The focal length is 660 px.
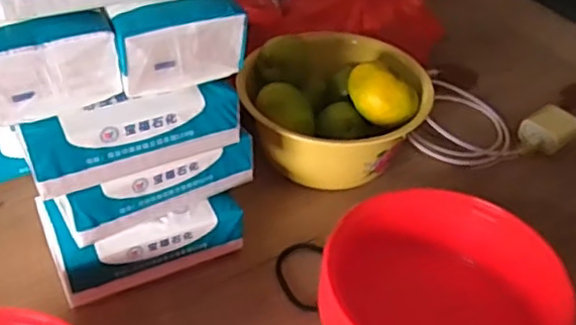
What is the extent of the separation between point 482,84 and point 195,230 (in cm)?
45.8

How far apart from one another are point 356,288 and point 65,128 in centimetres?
25.2

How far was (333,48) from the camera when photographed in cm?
69.3

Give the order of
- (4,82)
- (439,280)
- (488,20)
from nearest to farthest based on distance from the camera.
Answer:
1. (4,82)
2. (439,280)
3. (488,20)

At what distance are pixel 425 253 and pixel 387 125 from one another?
6.33 inches

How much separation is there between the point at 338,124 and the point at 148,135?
0.235 meters

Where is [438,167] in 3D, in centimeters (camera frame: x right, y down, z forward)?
(15.3, 0.5, 68.9)

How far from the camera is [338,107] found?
0.650m

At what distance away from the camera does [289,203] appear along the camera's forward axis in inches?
25.24

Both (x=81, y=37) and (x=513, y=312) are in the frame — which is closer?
(x=81, y=37)

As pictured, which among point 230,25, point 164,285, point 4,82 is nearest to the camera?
point 4,82

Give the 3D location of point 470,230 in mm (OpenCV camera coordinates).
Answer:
(137, 51, 507)

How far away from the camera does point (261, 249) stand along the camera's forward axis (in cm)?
59.9

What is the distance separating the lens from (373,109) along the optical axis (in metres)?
0.632

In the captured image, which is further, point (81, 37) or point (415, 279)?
point (415, 279)

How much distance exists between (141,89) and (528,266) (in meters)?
0.306

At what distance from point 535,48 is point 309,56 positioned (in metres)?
0.342

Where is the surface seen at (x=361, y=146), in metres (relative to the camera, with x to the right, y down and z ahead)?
(0.066, -0.014, 0.610)

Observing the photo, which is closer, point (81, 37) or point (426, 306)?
point (81, 37)

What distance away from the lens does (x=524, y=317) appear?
47.5 cm

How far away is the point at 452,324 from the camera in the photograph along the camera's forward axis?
0.501 metres

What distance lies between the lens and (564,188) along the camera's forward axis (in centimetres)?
67.3

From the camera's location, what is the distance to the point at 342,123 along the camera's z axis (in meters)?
0.650
